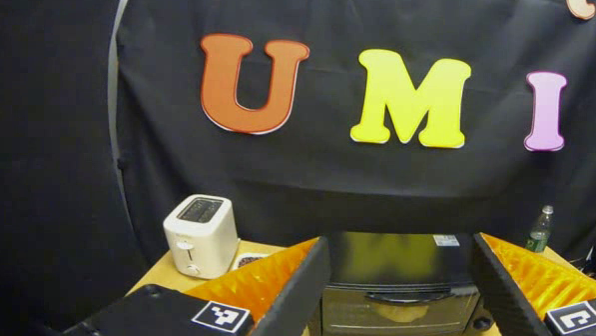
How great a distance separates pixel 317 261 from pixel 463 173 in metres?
0.811

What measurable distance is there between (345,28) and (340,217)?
0.584 metres

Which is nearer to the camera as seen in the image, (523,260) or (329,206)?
(523,260)

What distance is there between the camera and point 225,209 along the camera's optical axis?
728 millimetres

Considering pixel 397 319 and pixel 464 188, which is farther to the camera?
pixel 464 188

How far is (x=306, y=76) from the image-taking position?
0.802m

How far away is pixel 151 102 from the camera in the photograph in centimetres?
81.1

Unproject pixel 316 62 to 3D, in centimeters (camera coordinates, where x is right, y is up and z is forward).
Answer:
(4.1, 30.7, 79.0)

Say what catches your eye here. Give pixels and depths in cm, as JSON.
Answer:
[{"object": "door handle", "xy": [396, 297], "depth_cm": 41.2}]

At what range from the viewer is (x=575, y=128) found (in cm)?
71.0

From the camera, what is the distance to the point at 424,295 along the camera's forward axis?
0.407 meters

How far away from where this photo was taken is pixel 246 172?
0.880 meters

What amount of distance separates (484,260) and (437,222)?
819 mm

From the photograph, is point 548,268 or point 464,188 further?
point 464,188

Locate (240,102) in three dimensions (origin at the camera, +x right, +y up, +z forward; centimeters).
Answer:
(-16.1, 18.8, 83.7)

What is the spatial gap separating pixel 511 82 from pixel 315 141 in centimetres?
59.8

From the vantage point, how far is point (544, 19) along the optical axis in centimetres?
64.0

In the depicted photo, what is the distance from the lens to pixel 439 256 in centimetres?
49.6
